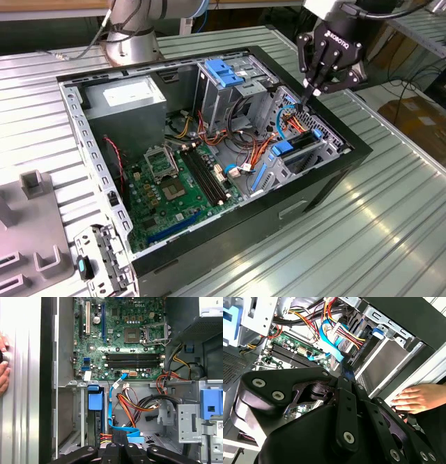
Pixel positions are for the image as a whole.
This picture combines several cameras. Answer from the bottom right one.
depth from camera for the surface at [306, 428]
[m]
0.067 m from the camera.
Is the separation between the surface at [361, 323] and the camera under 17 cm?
nope
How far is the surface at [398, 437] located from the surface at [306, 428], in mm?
That's roughly 72 mm.
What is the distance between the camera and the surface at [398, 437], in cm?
The surface at [398, 437] sits about 10.0 cm away.
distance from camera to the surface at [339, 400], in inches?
Depth: 3.5 in.
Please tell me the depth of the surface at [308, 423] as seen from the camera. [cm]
Around 7.0 cm.
